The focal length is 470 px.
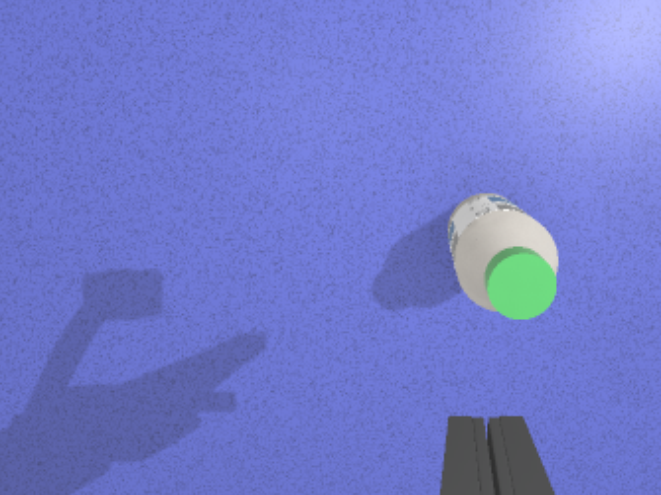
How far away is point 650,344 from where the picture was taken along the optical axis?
0.300 m

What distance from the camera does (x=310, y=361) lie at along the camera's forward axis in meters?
0.354

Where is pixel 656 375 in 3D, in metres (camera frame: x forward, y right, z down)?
(0.304, 0.242, 0.096)

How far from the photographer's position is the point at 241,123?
324 millimetres

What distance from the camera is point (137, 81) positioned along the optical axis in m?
0.331

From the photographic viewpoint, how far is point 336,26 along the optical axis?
297 mm

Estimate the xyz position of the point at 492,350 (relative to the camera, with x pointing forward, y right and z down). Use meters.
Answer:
(0.325, 0.120, 0.075)

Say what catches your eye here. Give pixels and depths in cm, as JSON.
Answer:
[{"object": "bottle", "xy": [512, 265], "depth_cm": 18.8}]

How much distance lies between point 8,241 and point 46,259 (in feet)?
0.083

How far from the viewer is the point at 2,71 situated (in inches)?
13.64

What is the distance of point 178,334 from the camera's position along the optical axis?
1.206 feet

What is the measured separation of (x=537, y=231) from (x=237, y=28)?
0.221 metres

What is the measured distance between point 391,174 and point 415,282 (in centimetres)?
7.7

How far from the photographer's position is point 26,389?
400mm
